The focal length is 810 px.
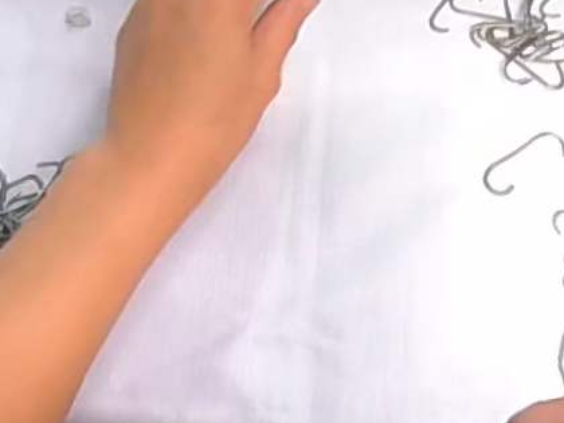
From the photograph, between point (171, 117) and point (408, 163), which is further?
point (408, 163)

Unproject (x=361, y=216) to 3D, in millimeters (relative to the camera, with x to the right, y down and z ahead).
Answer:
(36, 2, 378)

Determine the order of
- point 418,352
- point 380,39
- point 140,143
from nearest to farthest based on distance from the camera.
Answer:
point 140,143
point 418,352
point 380,39

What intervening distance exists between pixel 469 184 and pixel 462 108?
0.038 m

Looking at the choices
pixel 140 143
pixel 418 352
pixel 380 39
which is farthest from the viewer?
pixel 380 39

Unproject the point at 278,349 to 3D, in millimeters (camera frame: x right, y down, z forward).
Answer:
(-2, 60, 360)

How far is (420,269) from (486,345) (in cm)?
4.2

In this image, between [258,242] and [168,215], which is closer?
[168,215]

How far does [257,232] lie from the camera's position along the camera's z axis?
374mm

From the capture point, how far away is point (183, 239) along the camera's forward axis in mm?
368

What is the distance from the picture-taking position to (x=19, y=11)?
39.1 cm

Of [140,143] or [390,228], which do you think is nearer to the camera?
[140,143]

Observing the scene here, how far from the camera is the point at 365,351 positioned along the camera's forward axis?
1.182 ft

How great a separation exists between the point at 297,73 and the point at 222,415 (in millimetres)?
164

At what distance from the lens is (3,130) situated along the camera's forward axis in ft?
1.234

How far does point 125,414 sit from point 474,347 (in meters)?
0.152

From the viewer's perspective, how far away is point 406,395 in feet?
1.167

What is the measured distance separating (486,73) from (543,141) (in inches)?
1.66

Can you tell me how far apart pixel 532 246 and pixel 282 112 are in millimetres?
130

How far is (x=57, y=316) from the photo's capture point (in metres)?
0.274

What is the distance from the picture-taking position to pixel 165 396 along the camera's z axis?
1.149ft

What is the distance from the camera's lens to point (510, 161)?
0.389 metres

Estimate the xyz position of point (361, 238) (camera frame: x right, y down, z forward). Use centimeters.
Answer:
(3.6, 1.2, 37.5)
